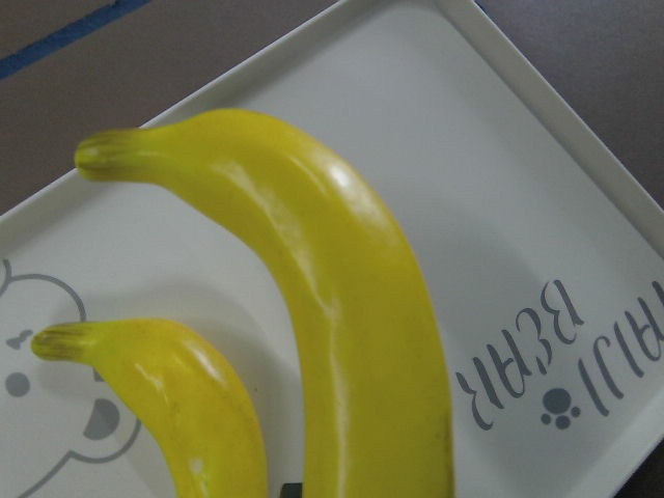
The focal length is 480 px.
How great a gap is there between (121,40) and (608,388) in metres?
0.30

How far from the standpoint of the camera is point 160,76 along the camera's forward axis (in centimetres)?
24.2

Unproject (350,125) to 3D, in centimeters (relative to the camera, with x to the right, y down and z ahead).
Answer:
(0.9, -6.5, 24.9)

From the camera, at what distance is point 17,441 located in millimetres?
195

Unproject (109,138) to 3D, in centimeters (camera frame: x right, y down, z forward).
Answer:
(-6.4, -3.3, 13.8)

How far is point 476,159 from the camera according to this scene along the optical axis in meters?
0.26

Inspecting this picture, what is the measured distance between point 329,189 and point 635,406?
0.22 m

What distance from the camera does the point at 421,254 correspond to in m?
0.24

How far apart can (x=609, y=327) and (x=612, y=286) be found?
21 mm

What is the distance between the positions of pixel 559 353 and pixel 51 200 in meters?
0.25

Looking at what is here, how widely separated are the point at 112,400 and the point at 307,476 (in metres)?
0.14

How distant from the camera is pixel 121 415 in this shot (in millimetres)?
202

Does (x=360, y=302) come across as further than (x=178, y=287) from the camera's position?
No

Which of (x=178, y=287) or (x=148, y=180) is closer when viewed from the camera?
(x=148, y=180)

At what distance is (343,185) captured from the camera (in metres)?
0.11

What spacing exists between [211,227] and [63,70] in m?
0.11

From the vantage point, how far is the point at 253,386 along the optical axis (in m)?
0.21

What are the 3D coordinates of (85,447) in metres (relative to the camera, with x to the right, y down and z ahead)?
(-0.101, 0.080, 0.197)

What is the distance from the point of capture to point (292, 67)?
0.25 metres

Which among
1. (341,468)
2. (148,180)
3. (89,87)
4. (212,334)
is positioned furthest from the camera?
(89,87)

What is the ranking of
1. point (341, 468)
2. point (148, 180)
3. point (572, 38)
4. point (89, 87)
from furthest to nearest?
1. point (572, 38)
2. point (89, 87)
3. point (148, 180)
4. point (341, 468)

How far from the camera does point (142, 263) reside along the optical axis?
8.63 inches
